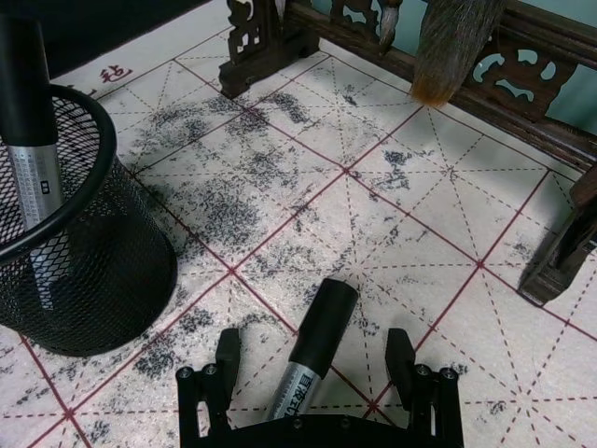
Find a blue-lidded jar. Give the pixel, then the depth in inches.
can't see any blue-lidded jar
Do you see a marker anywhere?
yes
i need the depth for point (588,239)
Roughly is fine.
7 inches
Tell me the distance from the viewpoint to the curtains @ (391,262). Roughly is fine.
not in view
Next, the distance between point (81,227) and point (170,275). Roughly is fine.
3 inches
